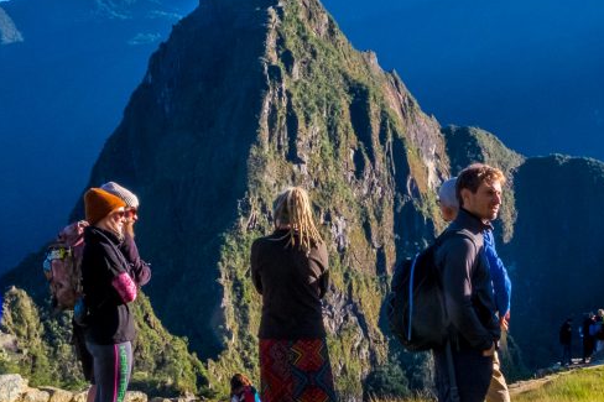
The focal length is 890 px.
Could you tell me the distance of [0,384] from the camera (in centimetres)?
853

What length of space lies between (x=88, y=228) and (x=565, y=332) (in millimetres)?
19303

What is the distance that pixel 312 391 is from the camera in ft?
19.3

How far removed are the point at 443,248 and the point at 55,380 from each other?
61965mm

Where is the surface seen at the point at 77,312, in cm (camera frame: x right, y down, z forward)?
(-149, 75, 617)

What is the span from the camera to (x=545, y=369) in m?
18.9

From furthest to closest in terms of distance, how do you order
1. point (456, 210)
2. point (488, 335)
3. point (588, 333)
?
point (588, 333), point (456, 210), point (488, 335)

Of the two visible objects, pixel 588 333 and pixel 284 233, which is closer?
pixel 284 233

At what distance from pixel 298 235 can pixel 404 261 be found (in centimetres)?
131

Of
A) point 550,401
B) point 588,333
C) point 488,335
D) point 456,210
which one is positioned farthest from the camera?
point 588,333

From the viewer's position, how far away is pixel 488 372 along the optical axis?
173 inches

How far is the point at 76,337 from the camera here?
6.32 m

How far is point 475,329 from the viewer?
4.32 m

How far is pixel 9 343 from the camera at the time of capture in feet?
224

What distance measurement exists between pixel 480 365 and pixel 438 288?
445 millimetres

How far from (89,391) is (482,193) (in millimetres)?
3677

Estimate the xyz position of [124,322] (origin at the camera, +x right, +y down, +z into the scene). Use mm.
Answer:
(-1167, 807, 6073)

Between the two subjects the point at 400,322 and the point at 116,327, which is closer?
the point at 400,322

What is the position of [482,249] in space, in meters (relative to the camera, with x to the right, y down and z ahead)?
(0.93, 0.25, 4.51)

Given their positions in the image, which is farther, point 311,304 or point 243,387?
point 243,387

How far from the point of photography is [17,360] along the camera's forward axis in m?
64.5

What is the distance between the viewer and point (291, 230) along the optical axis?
19.3 feet

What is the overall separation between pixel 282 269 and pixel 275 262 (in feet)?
0.21
